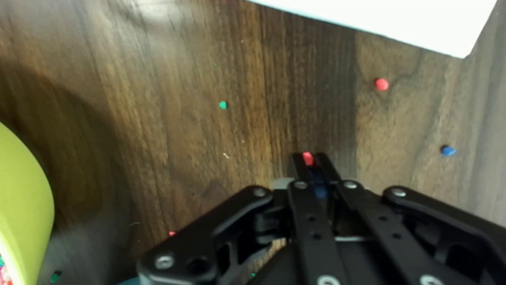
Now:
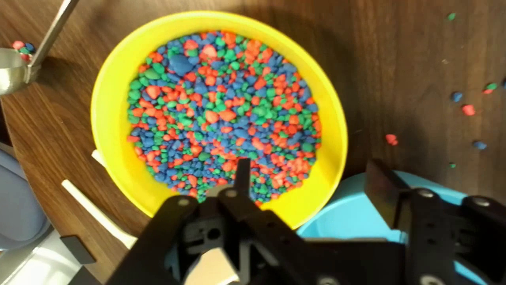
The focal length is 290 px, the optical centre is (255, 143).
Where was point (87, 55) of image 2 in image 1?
out of view
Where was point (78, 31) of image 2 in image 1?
out of view
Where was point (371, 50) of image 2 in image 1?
[134, 128]
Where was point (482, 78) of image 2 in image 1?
[270, 180]
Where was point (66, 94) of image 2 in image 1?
out of view
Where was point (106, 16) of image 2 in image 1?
out of view
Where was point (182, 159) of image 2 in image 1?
out of view
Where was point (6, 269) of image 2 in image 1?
out of view
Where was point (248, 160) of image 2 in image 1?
moved
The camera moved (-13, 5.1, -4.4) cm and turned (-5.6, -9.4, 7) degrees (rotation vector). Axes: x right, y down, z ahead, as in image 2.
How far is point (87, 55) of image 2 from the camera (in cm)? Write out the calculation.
Match in image 1: out of view, so can't triangulate
Estimated depth ≈ 24.9 cm
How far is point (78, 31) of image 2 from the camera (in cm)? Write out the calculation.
Match in image 1: out of view, so can't triangulate
Estimated depth ≈ 23.9 cm
